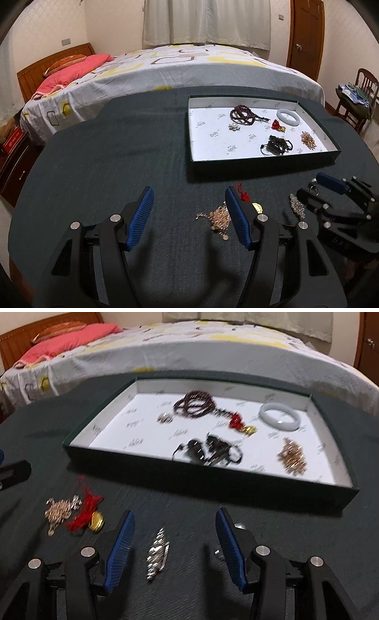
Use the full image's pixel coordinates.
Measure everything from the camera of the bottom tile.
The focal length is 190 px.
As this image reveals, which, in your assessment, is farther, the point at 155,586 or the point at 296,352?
the point at 296,352

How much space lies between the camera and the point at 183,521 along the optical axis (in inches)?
6.31

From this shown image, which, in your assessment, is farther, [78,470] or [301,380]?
[301,380]

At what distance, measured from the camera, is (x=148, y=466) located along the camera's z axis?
174mm

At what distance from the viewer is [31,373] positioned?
648 mm

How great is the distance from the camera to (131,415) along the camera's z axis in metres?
0.29

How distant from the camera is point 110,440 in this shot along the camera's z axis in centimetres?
24.3

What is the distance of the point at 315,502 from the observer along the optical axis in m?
0.15

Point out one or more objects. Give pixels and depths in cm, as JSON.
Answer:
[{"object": "tabletop", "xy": [329, 554], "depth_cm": 12.4}, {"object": "tray", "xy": [235, 482], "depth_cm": 16.1}]

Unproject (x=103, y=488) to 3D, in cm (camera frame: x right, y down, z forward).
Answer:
(-9.0, 2.3, 18.7)

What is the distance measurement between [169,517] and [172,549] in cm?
3.0

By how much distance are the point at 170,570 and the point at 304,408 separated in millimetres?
324

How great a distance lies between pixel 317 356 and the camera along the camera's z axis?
0.41m

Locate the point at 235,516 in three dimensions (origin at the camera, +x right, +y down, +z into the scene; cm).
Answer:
(4.2, 4.4, 16.2)

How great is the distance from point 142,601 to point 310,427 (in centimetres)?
30.9

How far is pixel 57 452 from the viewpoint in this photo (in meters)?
0.23

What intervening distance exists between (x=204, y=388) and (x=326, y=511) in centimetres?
26.6

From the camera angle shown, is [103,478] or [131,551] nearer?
[131,551]
